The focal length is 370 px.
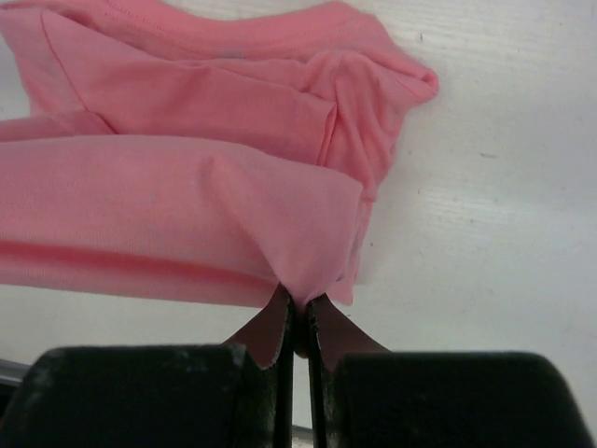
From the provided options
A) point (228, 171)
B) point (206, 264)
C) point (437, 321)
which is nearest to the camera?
point (228, 171)

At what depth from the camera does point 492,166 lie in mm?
227

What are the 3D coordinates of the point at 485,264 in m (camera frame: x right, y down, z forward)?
(0.124, 0.024, 0.253)

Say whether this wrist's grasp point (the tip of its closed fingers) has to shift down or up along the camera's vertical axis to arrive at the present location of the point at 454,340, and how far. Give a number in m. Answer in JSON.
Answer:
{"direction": "down", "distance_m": 0.067}

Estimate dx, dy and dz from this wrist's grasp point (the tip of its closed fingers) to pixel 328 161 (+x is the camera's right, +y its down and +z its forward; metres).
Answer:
(0.015, -0.060, 0.077)

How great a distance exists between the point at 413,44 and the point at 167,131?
0.16 m

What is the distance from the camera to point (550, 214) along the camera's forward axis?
0.23 meters

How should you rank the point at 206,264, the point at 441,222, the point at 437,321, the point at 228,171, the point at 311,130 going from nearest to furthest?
1. the point at 228,171
2. the point at 206,264
3. the point at 311,130
4. the point at 441,222
5. the point at 437,321

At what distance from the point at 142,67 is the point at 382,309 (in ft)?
0.76

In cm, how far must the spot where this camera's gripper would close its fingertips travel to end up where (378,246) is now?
12.2

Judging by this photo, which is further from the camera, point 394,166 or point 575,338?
point 575,338

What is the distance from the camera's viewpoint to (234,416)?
0.03 meters

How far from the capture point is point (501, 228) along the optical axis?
0.792 ft

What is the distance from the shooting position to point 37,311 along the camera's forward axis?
33.6 centimetres

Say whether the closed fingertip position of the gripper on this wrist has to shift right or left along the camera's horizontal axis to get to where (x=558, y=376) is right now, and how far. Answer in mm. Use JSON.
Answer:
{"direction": "right", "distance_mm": 24}

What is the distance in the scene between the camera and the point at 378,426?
3.1 centimetres

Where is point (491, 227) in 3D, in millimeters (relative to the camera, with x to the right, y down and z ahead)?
(123, -2, 242)

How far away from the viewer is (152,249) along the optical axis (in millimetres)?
149

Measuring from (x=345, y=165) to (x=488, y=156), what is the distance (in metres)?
0.09

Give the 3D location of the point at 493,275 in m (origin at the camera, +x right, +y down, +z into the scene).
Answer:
(0.132, 0.032, 0.255)

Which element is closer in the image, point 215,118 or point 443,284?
point 215,118

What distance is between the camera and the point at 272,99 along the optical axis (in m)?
0.22

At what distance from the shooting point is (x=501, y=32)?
0.649 ft

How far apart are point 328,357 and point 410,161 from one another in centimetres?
18.6

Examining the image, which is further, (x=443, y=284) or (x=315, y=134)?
(x=443, y=284)

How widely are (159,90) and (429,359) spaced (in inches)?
9.36

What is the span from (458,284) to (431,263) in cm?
2.6
